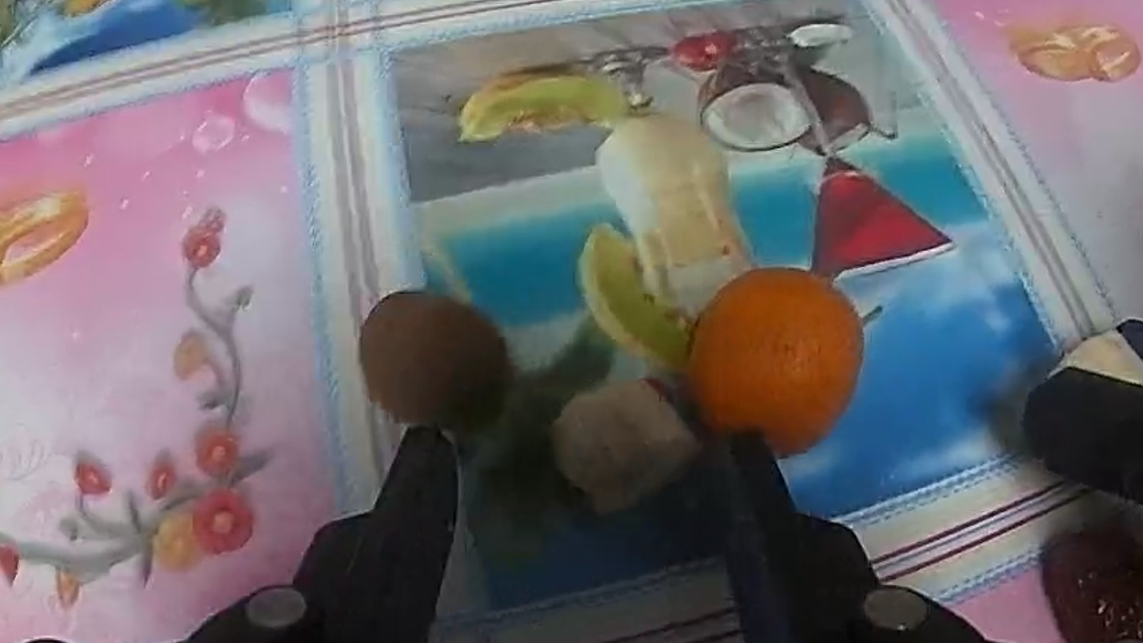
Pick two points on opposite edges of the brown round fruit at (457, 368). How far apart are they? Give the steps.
Real span ≈ 2.8 cm
Opposite edges: (359, 342), (512, 383)
Apparent span = √((512 − 359)² + (383 − 342)²) = 158 px
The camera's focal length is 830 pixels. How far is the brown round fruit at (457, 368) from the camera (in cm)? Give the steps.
Distance = focal length × real span ÷ apparent span = 830 × 2.8 ÷ 158 = 14.7 cm
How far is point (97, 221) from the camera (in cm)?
16.2
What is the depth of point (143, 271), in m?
0.156
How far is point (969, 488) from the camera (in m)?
0.139
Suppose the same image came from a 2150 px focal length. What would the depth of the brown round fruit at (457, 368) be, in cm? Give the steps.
Distance = focal length × real span ÷ apparent span = 2150 × 2.8 ÷ 158 = 38.1 cm
